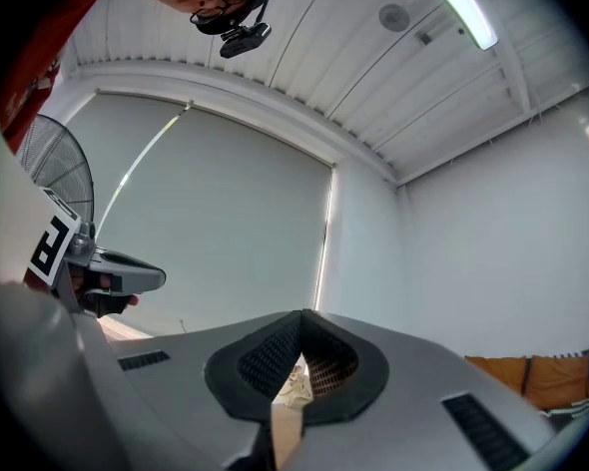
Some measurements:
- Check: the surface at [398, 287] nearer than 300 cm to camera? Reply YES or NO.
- YES
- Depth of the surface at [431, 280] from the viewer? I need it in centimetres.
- 119.1 cm
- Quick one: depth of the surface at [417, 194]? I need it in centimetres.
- 162.7 cm
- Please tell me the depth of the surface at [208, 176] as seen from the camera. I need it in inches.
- 41.9 in
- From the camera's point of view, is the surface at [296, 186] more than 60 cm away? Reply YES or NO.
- YES
